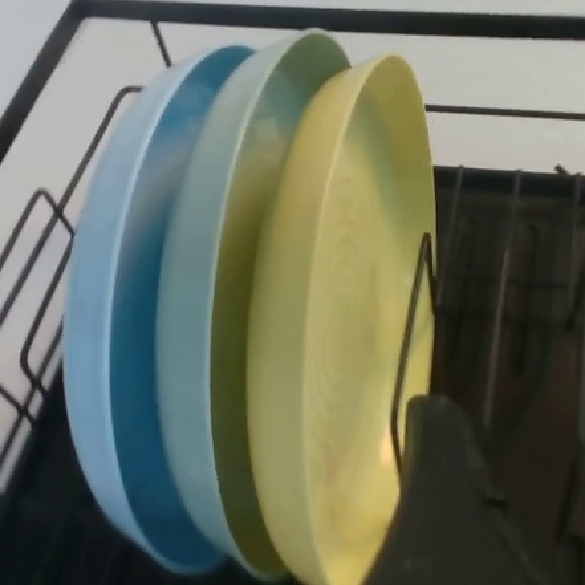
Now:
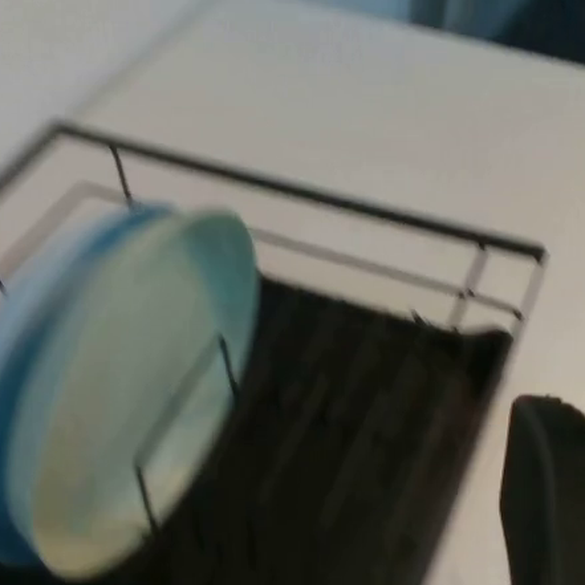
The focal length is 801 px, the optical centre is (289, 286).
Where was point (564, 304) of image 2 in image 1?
out of view
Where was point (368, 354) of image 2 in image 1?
[513, 230]
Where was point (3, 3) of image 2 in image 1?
out of view
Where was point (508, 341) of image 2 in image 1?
out of view
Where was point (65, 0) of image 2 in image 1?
out of view
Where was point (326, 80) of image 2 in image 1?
out of view
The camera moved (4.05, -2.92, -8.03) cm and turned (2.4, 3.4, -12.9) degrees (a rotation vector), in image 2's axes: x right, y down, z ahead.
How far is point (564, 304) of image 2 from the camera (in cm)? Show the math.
Same point in image 1: out of view, so can't triangulate
Depth ≈ 50.8 cm
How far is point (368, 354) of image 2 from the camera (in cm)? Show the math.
Same point in image 1: (513, 230)
Lens distortion: small
With the camera's turn undone = (513, 230) rotated by (-2.4, -3.4, 12.9) degrees = (466, 309)
Parallax in x = 466 - 368 = 98 px
Pixels from centre = 466 - 289 = 177 px
Depth = (focal length · move right - pixels from centre · move ahead) / parallax = (801 · 4.05 - 177 · (-8.03)) / 98 = (3244.05 - (-1421.31)) / 98 = 4665.36 / 98 = 47.6 cm
